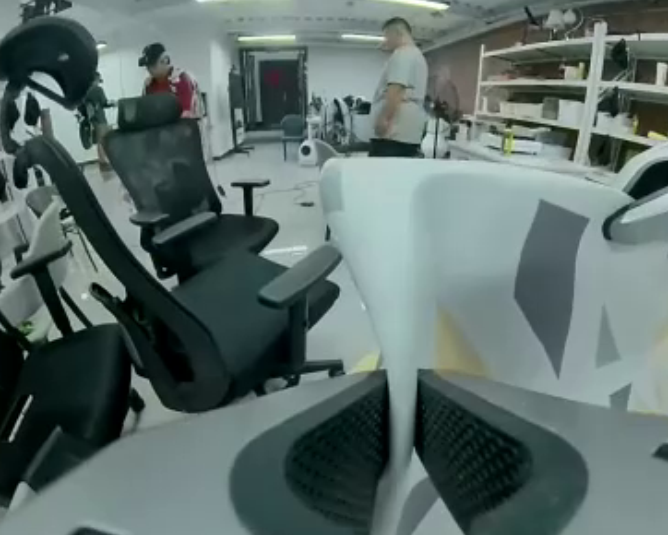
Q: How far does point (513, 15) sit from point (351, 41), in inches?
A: 138.2 in
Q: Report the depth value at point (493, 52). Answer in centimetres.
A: 262.4 cm
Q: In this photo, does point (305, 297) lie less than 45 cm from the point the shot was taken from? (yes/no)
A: No
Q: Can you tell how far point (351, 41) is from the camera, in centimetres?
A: 497.8 cm
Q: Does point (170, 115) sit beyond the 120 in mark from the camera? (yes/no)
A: No
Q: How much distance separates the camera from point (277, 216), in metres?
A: 2.765 m
